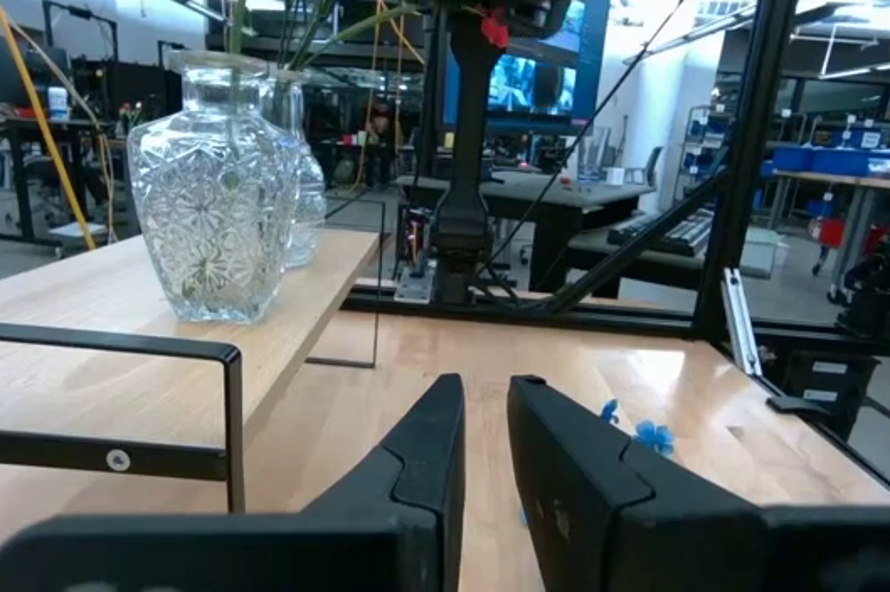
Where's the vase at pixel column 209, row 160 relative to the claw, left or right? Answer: My answer: left.
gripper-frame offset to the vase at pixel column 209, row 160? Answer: The gripper should go 11.1 cm left, 2.9 cm up and 15.3 cm forward.
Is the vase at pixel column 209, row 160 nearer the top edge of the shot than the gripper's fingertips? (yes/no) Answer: Yes.
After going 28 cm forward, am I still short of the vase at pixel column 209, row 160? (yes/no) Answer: no
